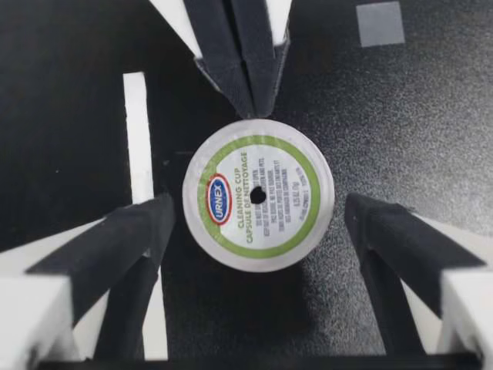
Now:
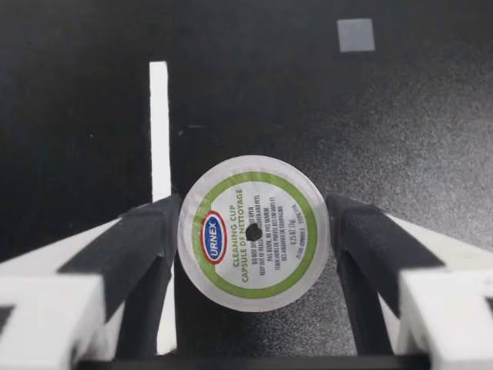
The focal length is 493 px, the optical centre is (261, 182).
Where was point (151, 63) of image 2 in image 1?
[125, 75]
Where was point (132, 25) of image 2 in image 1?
[98, 27]
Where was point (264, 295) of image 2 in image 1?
moved
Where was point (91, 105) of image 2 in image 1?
[54, 132]
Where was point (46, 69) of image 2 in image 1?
out of view
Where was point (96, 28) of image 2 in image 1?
[54, 33]
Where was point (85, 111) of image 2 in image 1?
[48, 140]
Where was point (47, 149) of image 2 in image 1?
[4, 190]
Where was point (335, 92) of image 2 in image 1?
[356, 101]
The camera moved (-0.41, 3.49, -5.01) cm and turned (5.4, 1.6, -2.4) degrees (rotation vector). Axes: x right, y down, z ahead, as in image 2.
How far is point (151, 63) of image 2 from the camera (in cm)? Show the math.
Same point in image 1: (125, 75)
Lens distortion: small
Corrected for the turn = (125, 75) rotated by (-5.4, -1.6, 2.4) degrees = (116, 116)
Disparity in y = 116 - 63 = 53 px
Pixels from centre = 116 - 182 = -66 px
Depth = (focal length * move down - pixels from centre * move ahead) / disparity = (493 * 3.49 - (-66) * (-5.01)) / 53 = (1720.57 - 330.66) / 53 = 1389.91 / 53 = 26.2 cm
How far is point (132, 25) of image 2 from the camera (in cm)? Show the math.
Same point in image 1: (98, 27)
Lens distortion: small
Corrected for the turn = (98, 27) rotated by (-5.4, -1.6, 2.4) degrees = (93, 69)
Disparity in y = 69 - 25 = 44 px
Pixels from centre = 69 - 182 = -113 px
Depth = (focal length * move down - pixels from centre * move ahead) / disparity = (493 * 3.49 - (-113) * (-5.01)) / 44 = (1720.57 - 566.13) / 44 = 1154.44 / 44 = 26.2 cm
